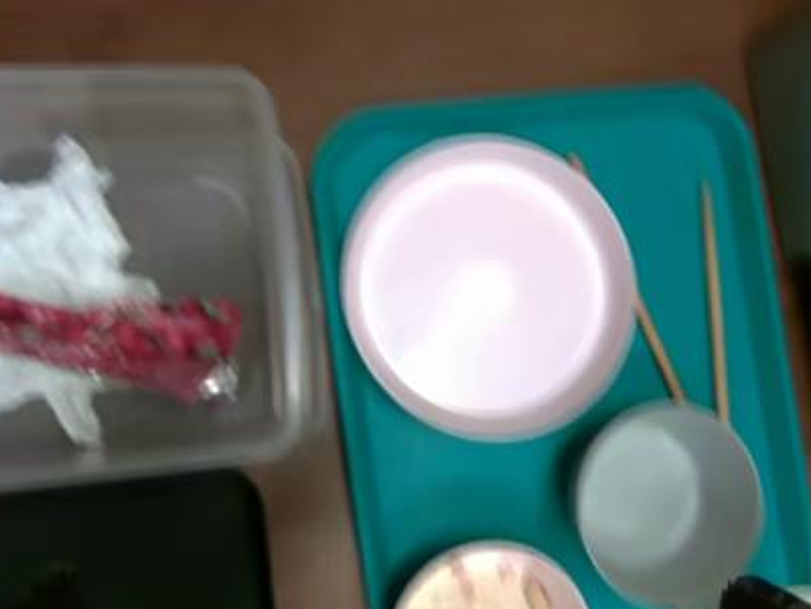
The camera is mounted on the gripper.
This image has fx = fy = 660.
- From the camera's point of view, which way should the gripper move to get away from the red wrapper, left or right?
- right
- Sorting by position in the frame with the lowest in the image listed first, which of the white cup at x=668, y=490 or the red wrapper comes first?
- the white cup
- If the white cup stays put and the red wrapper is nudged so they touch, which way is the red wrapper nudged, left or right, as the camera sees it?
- right
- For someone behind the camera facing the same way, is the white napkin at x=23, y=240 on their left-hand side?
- yes
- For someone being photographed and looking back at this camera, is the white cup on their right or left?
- left
